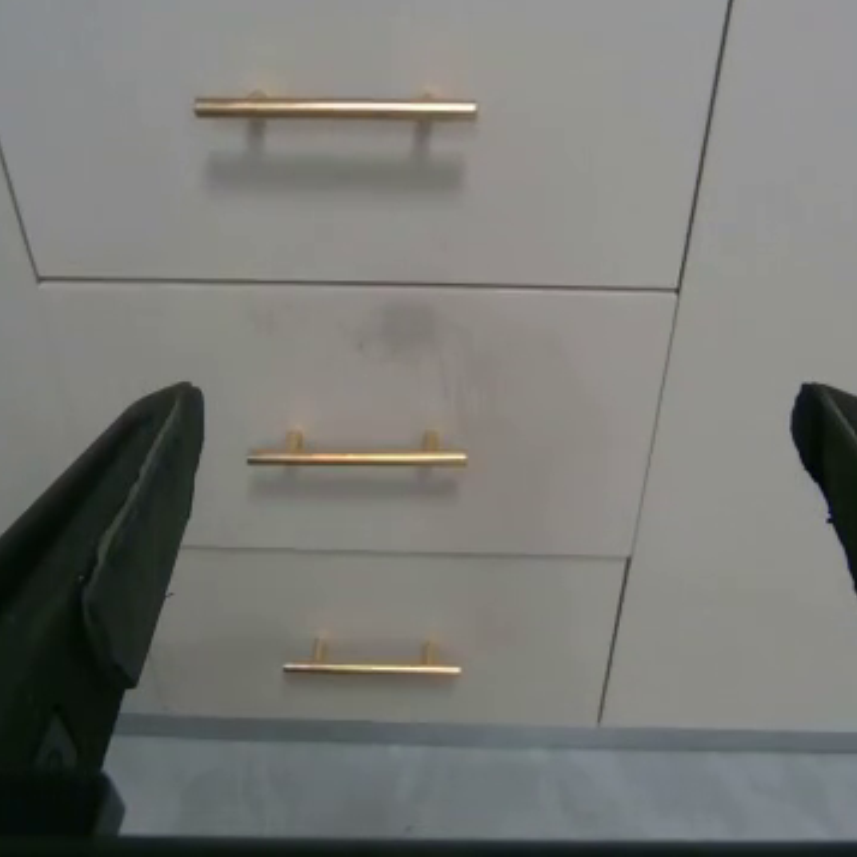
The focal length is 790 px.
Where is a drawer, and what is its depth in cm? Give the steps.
Pixel: (536, 195)
Endpoints: (1, 140), (702, 140)
Size in the image = 702 - 1 = 701 px
Real size ≈ 38.6 cm
Distance from the camera = focal length · real size / size in the image = 790 · 38.6 / 701 = 43.5 cm
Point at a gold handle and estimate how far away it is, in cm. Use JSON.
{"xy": [291, 457], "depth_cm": 54.7}
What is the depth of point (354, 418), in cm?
54.2
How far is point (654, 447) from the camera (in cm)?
55.0
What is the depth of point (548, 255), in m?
0.47
